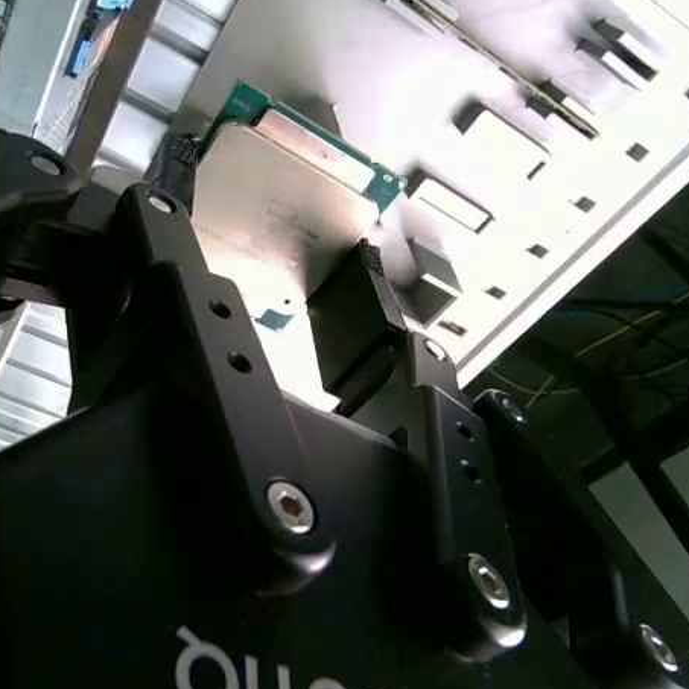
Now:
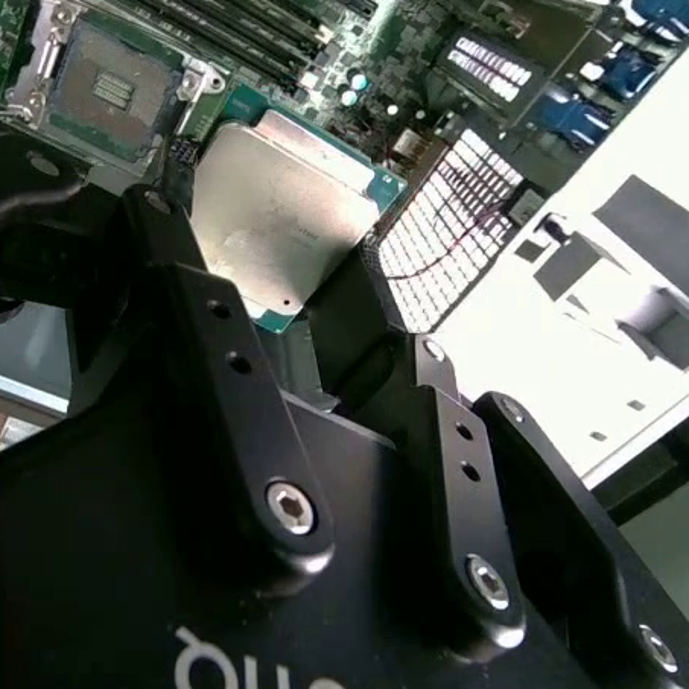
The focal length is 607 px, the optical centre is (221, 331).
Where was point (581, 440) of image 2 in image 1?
hidden
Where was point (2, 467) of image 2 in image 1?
on the gripper
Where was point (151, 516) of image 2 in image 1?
on the gripper
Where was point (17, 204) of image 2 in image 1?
on the gripper
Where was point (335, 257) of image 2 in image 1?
moved
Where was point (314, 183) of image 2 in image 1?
moved
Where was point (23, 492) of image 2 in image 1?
on the gripper
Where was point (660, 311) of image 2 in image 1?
[415, 262]
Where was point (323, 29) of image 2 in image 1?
out of view
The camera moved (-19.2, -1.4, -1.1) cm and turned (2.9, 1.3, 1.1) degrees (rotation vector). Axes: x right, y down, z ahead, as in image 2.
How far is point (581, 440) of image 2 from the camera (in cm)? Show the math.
In image 1: hidden, so can't triangulate
Depth ≈ 50.9 cm
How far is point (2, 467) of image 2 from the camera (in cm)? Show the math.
In image 1: it moves with the camera, so can't triangulate
Depth ≈ 6.5 cm
